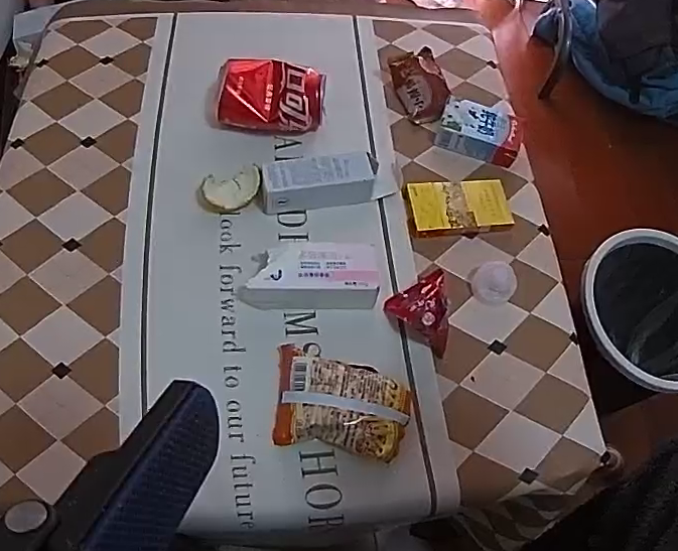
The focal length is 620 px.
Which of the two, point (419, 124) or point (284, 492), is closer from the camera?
point (284, 492)

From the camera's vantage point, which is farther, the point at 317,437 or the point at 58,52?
the point at 58,52

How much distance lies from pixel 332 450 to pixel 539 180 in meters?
0.875

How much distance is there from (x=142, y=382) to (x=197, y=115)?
0.282m

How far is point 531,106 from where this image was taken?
50.42 inches

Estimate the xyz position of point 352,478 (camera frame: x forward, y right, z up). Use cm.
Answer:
(46.9, 0.6, -16.0)

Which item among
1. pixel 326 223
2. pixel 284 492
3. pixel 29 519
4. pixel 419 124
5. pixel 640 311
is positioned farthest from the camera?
pixel 640 311

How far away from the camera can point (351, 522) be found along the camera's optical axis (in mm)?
462

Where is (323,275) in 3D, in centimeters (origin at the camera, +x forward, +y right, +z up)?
(51.2, -1.3, 0.0)

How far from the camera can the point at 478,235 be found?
0.583 metres

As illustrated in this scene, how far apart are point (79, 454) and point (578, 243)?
96.8 cm

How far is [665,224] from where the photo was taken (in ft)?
3.818

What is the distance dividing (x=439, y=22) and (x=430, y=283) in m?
0.388

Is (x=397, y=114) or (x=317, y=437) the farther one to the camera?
(x=397, y=114)

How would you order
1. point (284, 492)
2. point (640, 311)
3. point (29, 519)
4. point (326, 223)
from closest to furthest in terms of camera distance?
point (29, 519), point (284, 492), point (326, 223), point (640, 311)

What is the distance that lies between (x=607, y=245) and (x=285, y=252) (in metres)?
0.498

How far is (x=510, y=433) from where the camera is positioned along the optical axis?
49.7 cm

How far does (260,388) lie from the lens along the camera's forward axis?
496mm

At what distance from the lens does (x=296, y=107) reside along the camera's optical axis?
57.8 centimetres

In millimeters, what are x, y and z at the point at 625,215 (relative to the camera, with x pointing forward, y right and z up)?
(1164, 583, 118)

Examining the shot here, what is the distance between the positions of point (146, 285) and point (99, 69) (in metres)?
0.278

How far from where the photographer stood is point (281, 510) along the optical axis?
453 mm

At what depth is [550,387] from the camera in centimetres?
51.9
